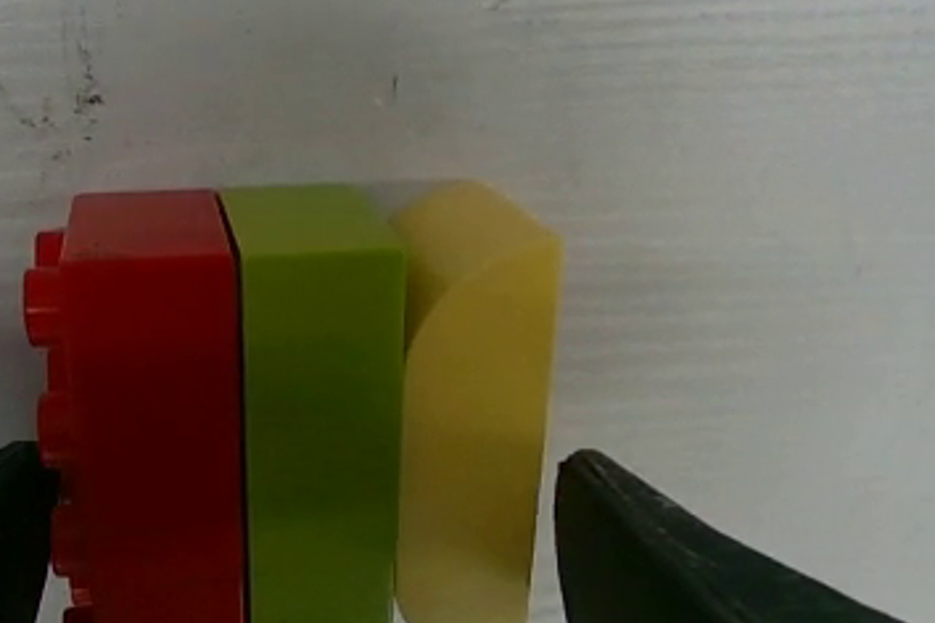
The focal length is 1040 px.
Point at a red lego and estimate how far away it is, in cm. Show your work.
Pixel: (130, 294)
Endpoints: (44, 457), (242, 452)
Size in the image = sqrt((242 - 44)^2 + (457 - 452)^2) = 198 px
Actual size: about 2.3 cm
Distance from the camera = focal length * actual size / size in the image = 1040 * 2.3 / 198 = 12.1 cm
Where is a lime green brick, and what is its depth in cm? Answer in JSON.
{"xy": [320, 254], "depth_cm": 11.6}
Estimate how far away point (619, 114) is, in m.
0.150
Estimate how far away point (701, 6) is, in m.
0.146
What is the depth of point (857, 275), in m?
0.168
